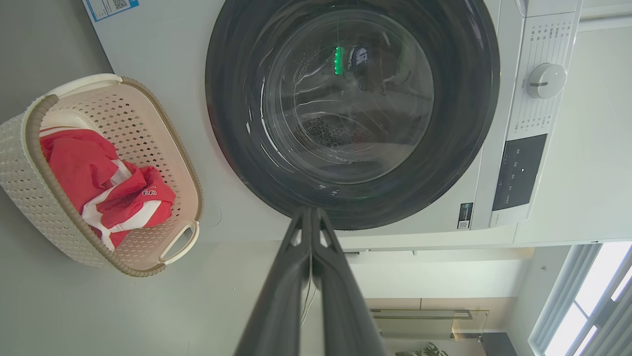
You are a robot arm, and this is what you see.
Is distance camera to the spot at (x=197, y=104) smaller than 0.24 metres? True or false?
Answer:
False.
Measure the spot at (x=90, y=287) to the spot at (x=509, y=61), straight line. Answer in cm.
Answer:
Somewhere around 79.0 centimetres.
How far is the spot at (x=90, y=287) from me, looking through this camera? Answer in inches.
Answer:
It's about 16.0 inches away.
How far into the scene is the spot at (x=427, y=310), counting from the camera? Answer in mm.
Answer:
It's roughly 3629 millimetres from the lens.
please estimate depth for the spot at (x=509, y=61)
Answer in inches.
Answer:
The spot at (x=509, y=61) sits about 15.1 inches away.
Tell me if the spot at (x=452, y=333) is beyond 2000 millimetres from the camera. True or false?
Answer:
True.
